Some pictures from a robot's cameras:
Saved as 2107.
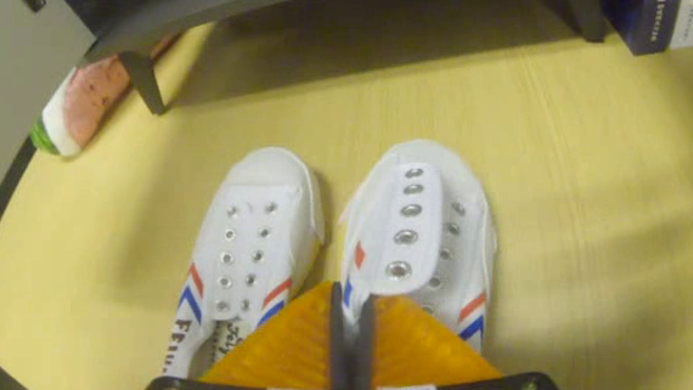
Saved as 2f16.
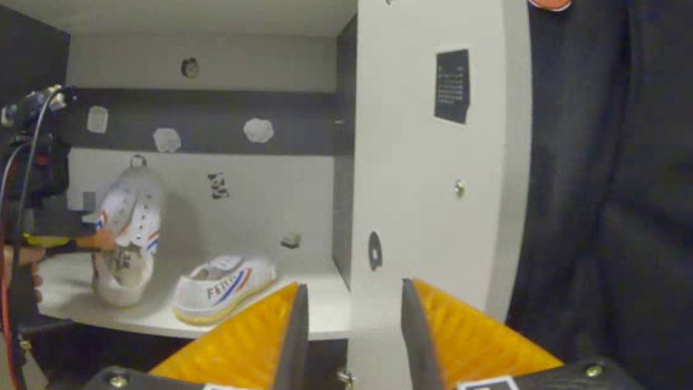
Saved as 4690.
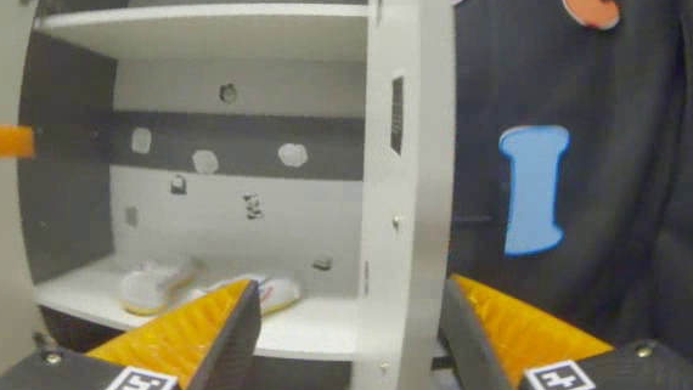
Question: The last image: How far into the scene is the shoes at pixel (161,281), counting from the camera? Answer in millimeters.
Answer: ~545 millimeters.

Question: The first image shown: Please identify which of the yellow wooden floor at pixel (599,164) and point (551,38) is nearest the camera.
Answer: The yellow wooden floor at pixel (599,164).

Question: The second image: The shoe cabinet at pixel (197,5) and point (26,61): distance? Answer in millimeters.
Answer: ~290 millimeters.

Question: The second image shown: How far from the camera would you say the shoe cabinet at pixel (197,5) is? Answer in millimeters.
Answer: ~433 millimeters.

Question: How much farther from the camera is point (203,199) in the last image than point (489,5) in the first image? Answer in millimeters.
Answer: 354 millimeters.

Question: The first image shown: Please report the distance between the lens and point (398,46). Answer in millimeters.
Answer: ~341 millimeters.

